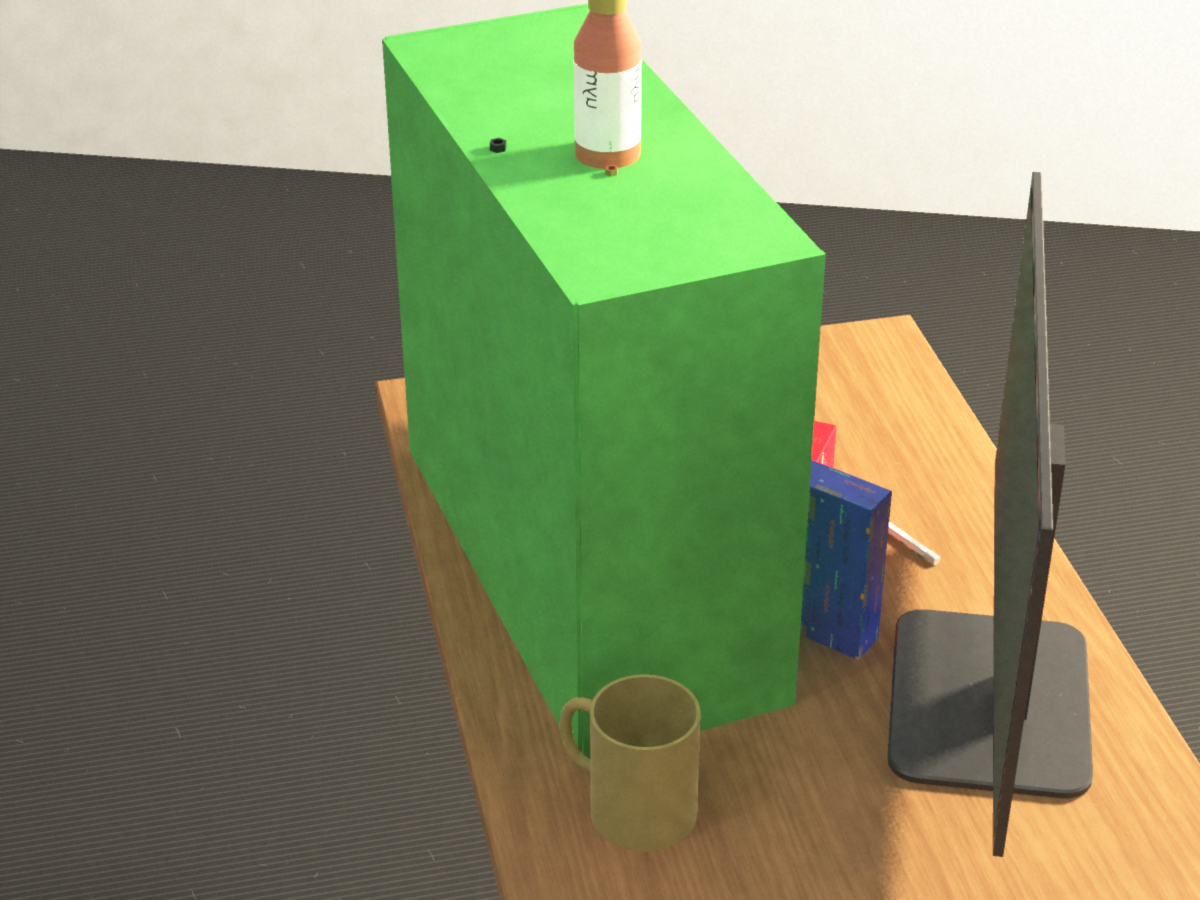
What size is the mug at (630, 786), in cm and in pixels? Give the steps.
Physical size ≈ 13.8 cm
Edges: (630, 676), (630, 849)
Size in the image = 849 − 676 = 173 px
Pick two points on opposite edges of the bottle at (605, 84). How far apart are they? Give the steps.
Physical size ≈ 5.2 cm
Edges: (574, 84), (640, 84)
Size in the image = 640 − 574 = 66 px
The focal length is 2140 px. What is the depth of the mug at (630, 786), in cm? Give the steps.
Distance = focal length × physical size ÷ size in the image = 2140 × 13.8 ÷ 173 = 170.7 cm
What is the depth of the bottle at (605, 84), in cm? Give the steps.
Distance = focal length × physical size ÷ size in the image = 2140 × 5.2 ÷ 66 = 168.6 cm
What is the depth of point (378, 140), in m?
4.472
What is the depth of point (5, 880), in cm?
289.7
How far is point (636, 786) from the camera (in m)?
1.681
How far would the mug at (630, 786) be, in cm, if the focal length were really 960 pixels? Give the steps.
Distance = focal length × physical size ÷ size in the image = 960 × 13.8 ÷ 173 = 76.6 cm
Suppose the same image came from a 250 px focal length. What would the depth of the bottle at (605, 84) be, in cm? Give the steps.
Distance = focal length × physical size ÷ size in the image = 250 × 5.2 ÷ 66 = 19.7 cm
